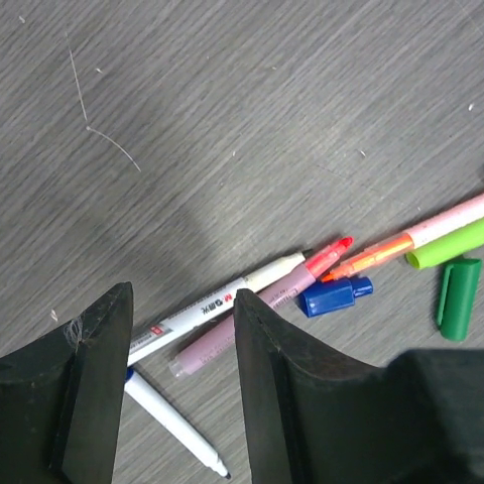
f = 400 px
I'd like the distance from the camera to the little blue cap at [322, 297]. Give it in millimeters.
The little blue cap at [322, 297] sits about 183 millimeters away.
Is the lime-green cap at [465, 239] less than 70 millimeters from the gripper's fingertips?
No
Say whether the arm needs to shift left or right to align with the little green cap at [461, 276].
Right, no doubt.
Does the TCP fall short of the little green cap at [461, 276] after 60 millimeters along its heading?
No
sideways offset the little blue cap at [322, 297] vs gripper
Give it in millimeters.
Roughly 66 millimeters to the right.
